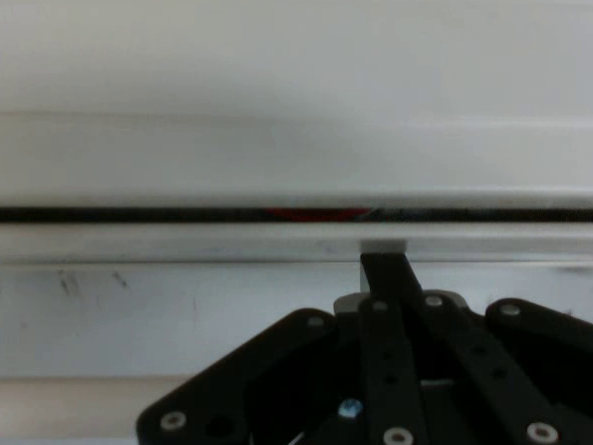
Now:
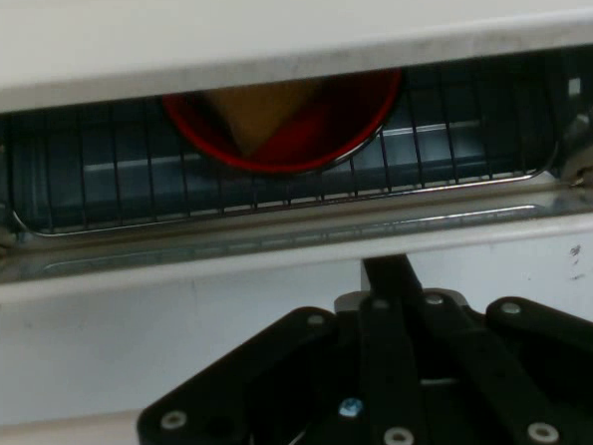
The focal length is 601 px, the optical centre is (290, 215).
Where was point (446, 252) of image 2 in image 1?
hidden
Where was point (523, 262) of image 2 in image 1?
hidden
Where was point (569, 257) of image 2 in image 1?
hidden
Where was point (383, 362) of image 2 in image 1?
on the gripper
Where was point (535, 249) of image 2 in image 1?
hidden
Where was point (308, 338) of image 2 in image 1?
on the gripper
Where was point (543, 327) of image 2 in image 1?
on the gripper
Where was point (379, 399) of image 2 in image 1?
on the gripper
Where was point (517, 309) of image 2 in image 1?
on the gripper
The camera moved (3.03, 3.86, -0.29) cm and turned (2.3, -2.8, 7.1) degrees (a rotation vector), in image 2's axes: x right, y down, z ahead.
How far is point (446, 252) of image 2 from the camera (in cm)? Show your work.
Match in image 1: hidden, so can't triangulate
Estimated depth: about 43.6 cm
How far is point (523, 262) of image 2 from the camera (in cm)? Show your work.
Match in image 1: hidden, so can't triangulate
Estimated depth: about 43.2 cm
